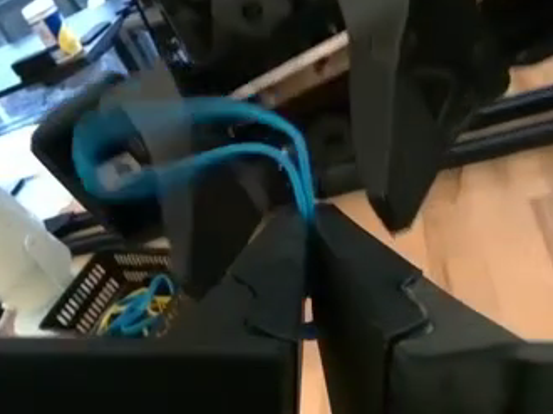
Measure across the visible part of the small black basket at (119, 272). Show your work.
Physical size ≈ 12.7 cm
Opposite edges: (51, 329), (148, 249)
Apparent size = √((148 − 51)² + (329 − 249)²) = 126 px
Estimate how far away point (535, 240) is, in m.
0.449
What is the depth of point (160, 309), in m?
0.542
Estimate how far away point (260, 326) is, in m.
0.060
